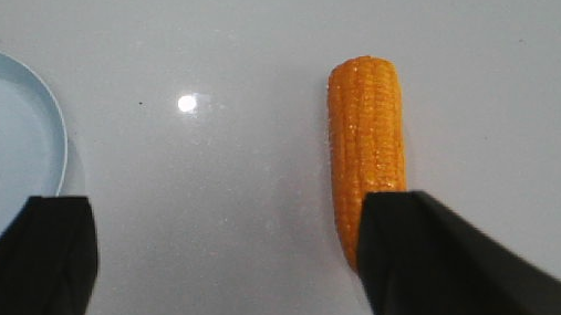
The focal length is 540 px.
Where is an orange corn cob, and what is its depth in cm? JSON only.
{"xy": [364, 88], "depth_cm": 32.6}
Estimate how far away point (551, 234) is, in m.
0.31
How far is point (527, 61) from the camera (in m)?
0.37
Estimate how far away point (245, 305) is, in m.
0.31
